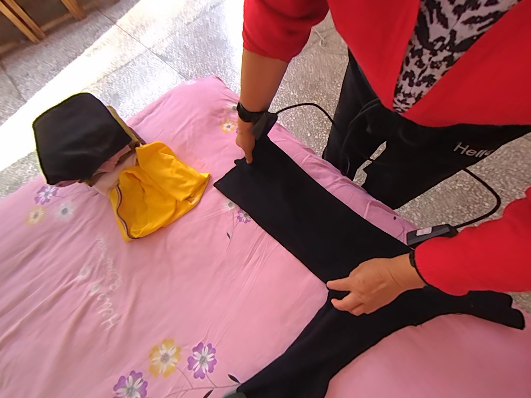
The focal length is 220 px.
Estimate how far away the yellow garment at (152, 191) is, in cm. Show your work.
Edges: (178, 158), (124, 239)
True size ~ 27.0 cm
Apparent size = sqrt((178 - 124)**2 + (239 - 158)**2) = 97 px
Distance = focal length * true size / apparent size = 220 * 27.0 / 97 = 61.2 cm
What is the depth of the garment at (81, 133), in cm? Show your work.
Edges: (40, 166), (110, 110)
True size ~ 24.0 cm
Apparent size = sqrt((110 - 40)**2 + (166 - 110)**2) = 90 px
Distance = focal length * true size / apparent size = 220 * 24.0 / 90 = 58.7 cm
